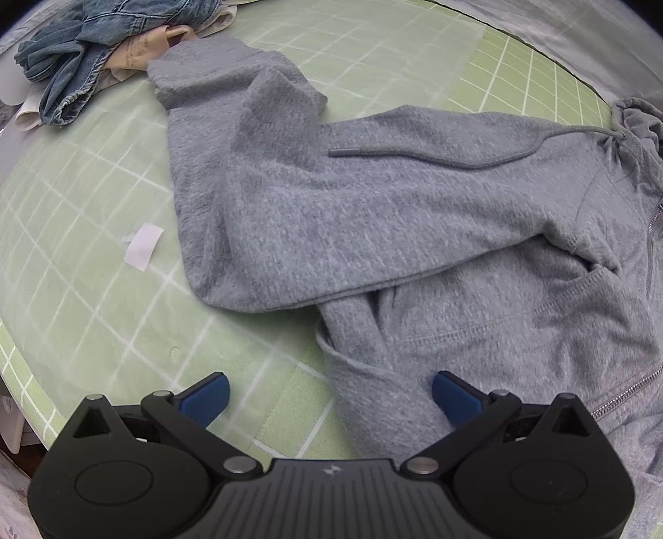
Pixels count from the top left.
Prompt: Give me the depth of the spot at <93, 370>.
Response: 14.3 centimetres

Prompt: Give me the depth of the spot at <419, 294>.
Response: 13.9 centimetres

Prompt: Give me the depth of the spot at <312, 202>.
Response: 13.5 centimetres

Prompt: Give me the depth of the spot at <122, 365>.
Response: 14.5 centimetres

